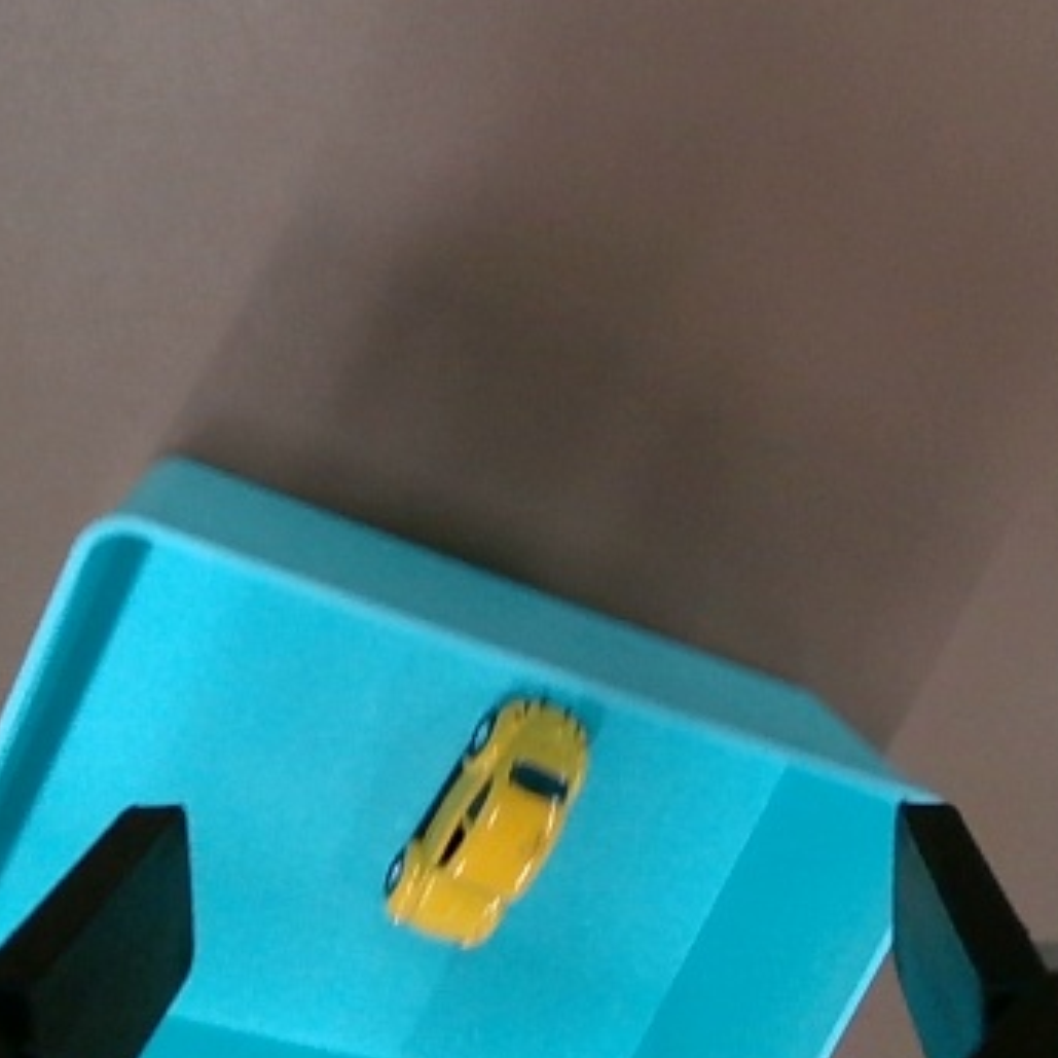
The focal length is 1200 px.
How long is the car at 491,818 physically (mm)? 106 mm
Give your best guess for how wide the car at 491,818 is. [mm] 49 mm
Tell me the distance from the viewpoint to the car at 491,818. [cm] 46.3 cm
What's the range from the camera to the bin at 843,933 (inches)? 18.1 in
